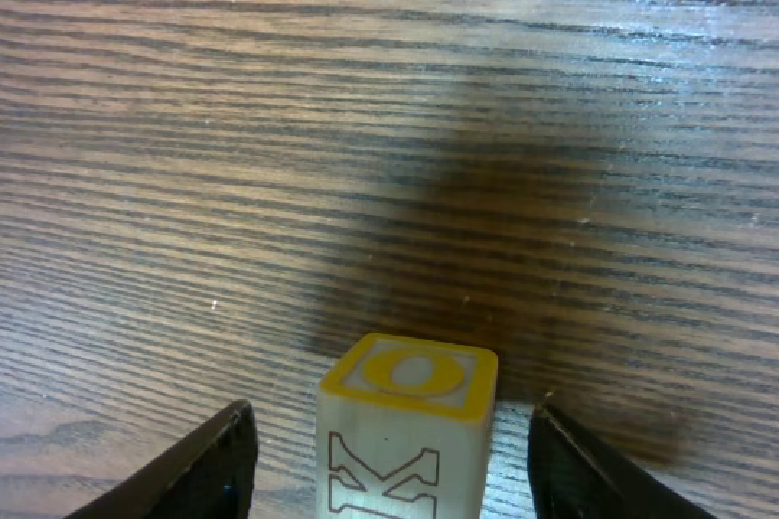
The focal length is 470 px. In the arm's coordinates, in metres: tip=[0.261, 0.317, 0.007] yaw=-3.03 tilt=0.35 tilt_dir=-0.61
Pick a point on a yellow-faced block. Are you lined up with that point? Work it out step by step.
Yellow-faced block: at (404, 394)
Going straight down, the gripper lands at: (388, 429)
Error right in the picture ≈ 0.006 m
Error up in the picture ≈ 0.013 m
Picture right, in the arm's axes = (cos(yaw), sin(yaw)) = (cos(-3.03), sin(-3.03)) = (-0.994, -0.111)
Picture up, in the arm's axes = (-sin(yaw), cos(yaw)) = (0.111, -0.994)
Move = error right · picture right + error up · picture up = 0.006 · (-0.994, -0.111) + 0.013 · (0.111, -0.994) = (-0.005, -0.014) m
New position = tip + move = (0.261, 0.317) + (-0.005, -0.014) = (0.256, 0.303) m
Distance to move = √((-0.005)² + (-0.014)²) = 0.015 m
Lined up (within 0.02 m)? 0.015 < 0.02, so yes
